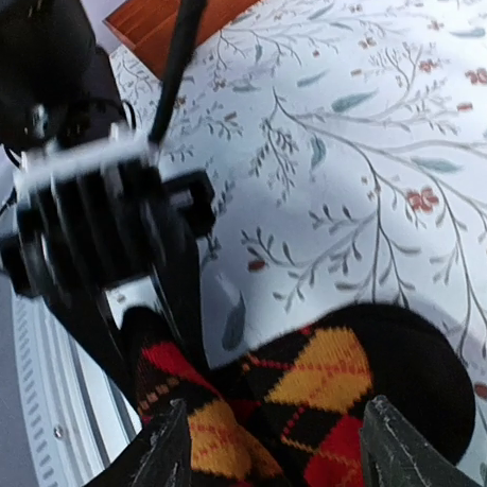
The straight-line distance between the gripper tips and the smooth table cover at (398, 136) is 158 mm.
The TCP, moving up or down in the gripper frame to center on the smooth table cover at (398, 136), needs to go 54 mm up.
